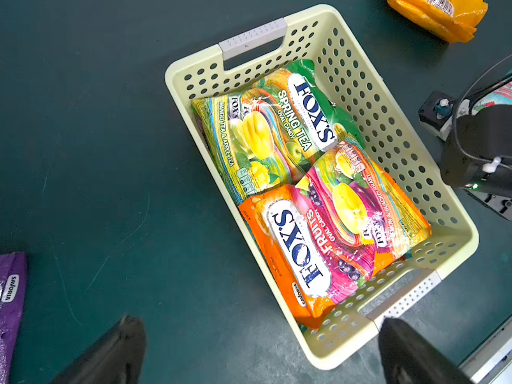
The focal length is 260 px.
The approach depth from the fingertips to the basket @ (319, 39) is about 306 millimeters.
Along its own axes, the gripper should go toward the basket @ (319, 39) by 71 millimeters to the right and 93 millimeters up.
